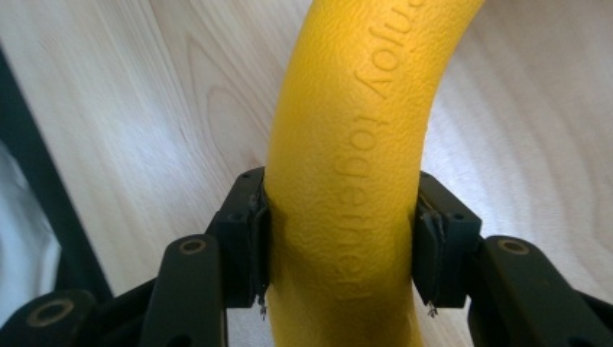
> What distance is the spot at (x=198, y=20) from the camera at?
16.3 cm
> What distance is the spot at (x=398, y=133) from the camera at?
6.7 cm
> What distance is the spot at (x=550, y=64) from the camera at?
14.0 cm
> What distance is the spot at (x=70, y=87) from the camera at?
17.3 cm
